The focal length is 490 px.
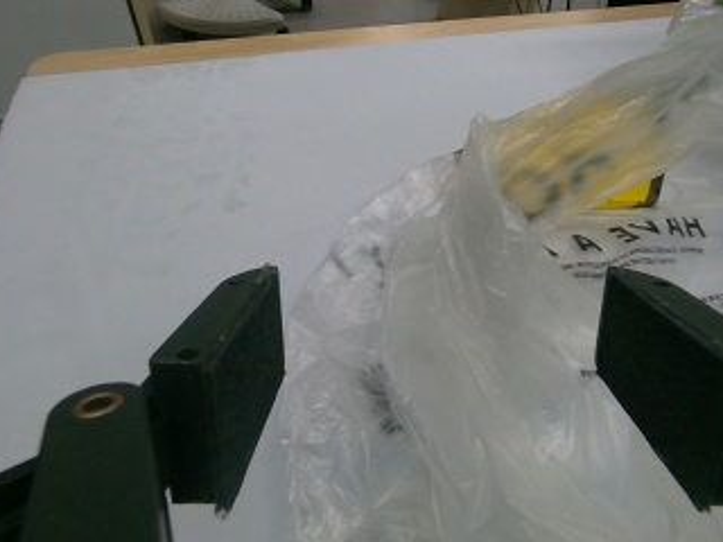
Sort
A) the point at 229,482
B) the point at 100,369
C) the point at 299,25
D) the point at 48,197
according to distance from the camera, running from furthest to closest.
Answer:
the point at 299,25 → the point at 48,197 → the point at 100,369 → the point at 229,482

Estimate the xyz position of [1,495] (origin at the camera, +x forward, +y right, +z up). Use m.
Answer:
(0.062, -0.044, -0.027)

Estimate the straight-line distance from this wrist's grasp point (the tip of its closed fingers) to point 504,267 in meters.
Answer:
0.028

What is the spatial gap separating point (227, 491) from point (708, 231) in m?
0.285

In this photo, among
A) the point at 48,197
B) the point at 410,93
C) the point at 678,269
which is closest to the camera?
the point at 678,269

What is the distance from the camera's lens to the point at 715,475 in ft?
0.222

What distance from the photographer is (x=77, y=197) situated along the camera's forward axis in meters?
0.271

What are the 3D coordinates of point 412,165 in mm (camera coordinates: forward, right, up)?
(300, 32, 64)

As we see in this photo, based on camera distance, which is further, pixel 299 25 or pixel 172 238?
pixel 299 25

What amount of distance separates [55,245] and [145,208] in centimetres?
4.5

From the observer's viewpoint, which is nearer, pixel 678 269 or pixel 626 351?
pixel 626 351

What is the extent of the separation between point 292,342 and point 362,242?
0.058m

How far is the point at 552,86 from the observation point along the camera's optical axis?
379mm

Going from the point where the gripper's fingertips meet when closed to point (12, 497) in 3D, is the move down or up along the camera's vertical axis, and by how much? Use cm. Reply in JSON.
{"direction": "down", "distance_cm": 2.0}

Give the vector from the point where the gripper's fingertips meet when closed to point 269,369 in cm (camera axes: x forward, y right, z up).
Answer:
(-1.8, -3.4, -1.1)

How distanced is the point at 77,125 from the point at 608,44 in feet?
1.461

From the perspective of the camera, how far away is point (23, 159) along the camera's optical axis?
29.3 centimetres

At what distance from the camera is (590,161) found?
7.53 inches

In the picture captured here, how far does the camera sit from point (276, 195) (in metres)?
0.277

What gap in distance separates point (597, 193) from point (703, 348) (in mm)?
147

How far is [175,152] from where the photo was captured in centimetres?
30.2

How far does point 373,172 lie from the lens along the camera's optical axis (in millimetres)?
295

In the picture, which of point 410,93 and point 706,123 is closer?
point 706,123

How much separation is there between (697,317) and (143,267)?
0.225 metres

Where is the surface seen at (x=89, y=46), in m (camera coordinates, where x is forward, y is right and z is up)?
(1.231, -0.664, 0.550)

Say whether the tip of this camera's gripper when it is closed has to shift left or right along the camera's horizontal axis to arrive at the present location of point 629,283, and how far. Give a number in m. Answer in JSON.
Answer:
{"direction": "right", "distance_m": 0.034}

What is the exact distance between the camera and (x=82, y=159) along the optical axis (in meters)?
0.295
